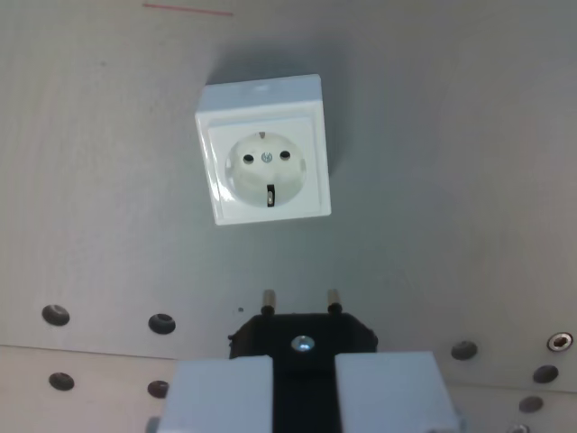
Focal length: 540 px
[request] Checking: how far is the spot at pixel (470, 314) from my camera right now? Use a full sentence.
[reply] Looking through the camera, the spot at pixel (470, 314) is about 374 millimetres away.
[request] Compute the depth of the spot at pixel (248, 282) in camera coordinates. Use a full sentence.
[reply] From where the picture was taken, the spot at pixel (248, 282) is about 359 millimetres away.
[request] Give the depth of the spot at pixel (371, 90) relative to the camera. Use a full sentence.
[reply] Looking through the camera, the spot at pixel (371, 90) is about 300 millimetres away.
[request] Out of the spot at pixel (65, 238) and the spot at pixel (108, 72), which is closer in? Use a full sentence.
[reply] For the spot at pixel (65, 238) versus the spot at pixel (108, 72), closer to the camera is the spot at pixel (108, 72).
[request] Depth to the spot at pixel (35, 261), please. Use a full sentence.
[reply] Along the camera's viewing axis, the spot at pixel (35, 261) is 351 millimetres out.
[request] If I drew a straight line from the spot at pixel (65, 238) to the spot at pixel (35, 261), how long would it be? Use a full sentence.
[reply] The distance of the spot at pixel (65, 238) from the spot at pixel (35, 261) is about 27 millimetres.
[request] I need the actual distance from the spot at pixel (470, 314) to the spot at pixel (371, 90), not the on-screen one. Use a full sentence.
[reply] The distance separating the spot at pixel (470, 314) and the spot at pixel (371, 90) is roughly 170 millimetres.
